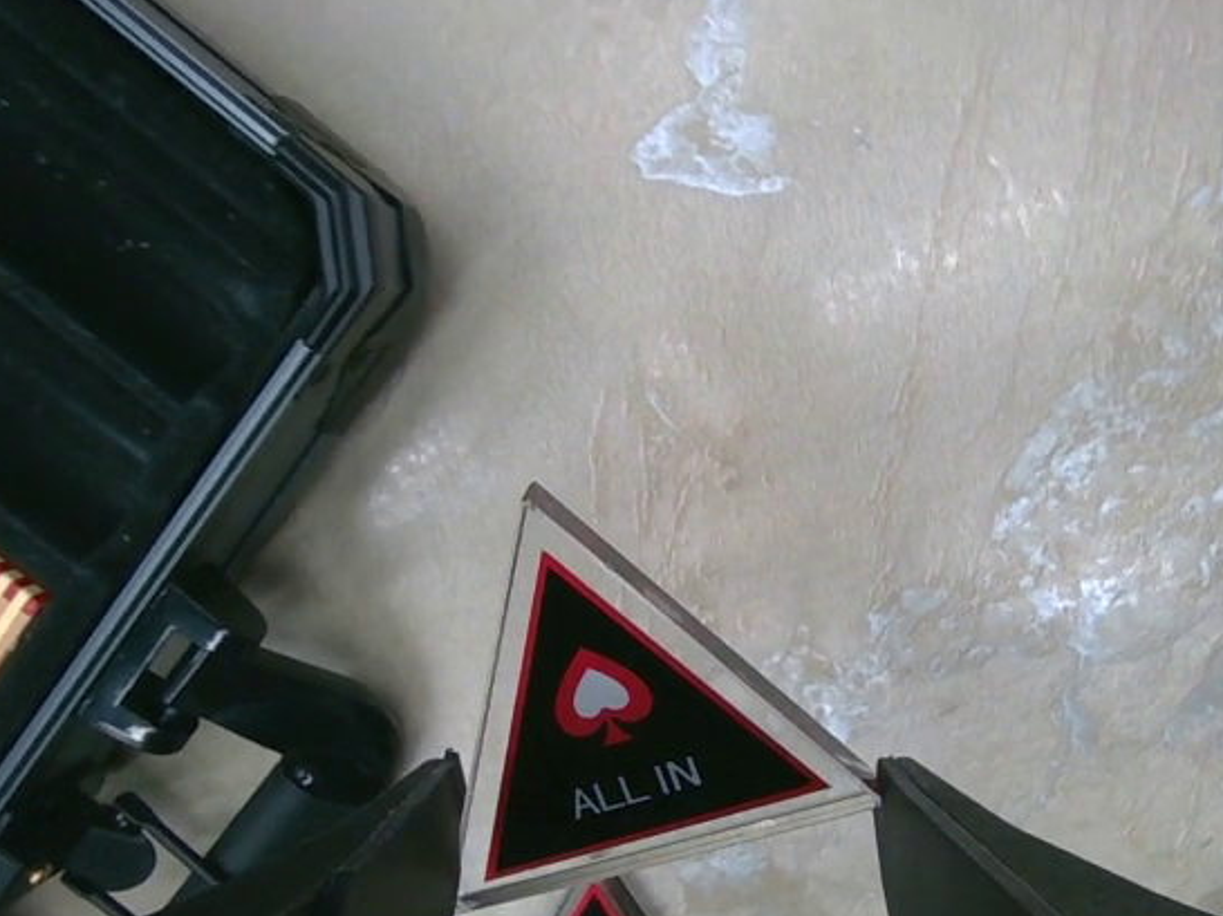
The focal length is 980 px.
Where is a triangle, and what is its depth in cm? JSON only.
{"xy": [655, 760], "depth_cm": 14.3}
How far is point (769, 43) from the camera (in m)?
0.205
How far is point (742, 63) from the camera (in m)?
0.206
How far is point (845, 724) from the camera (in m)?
0.233
